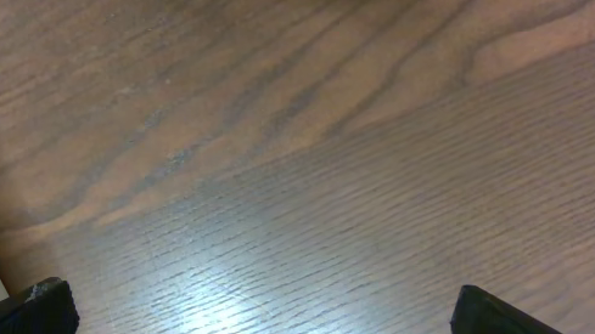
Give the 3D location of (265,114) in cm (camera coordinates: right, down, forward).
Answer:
(-1.8, -2.8, 21.4)

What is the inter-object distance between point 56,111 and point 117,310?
12.3cm

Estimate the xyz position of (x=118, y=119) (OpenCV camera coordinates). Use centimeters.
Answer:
(-9.9, -2.6, 21.0)

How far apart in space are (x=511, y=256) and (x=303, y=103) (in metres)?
0.146

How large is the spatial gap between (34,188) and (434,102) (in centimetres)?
22.9

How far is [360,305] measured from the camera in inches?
9.21

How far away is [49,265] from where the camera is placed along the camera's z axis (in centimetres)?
22.1

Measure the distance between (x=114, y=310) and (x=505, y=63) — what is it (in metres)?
0.259

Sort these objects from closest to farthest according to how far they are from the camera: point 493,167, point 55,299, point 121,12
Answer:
point 55,299 < point 121,12 < point 493,167

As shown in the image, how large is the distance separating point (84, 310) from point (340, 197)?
0.552 ft

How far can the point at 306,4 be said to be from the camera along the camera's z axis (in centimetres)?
20.6

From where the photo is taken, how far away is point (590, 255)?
23.5 centimetres

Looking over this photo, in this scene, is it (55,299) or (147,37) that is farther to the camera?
(147,37)

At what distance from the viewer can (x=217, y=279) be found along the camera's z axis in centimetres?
22.7

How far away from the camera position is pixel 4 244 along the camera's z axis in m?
0.218

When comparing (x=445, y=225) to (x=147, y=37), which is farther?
(x=445, y=225)

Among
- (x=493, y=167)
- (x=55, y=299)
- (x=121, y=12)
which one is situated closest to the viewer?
(x=55, y=299)

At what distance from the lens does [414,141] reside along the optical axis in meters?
0.220

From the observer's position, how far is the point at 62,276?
0.223 metres

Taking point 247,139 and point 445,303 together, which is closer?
point 247,139

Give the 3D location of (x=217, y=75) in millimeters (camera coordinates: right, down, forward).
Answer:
(-43, -49, 209)

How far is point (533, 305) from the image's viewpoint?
0.783 ft

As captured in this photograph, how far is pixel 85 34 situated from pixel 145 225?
0.361 feet
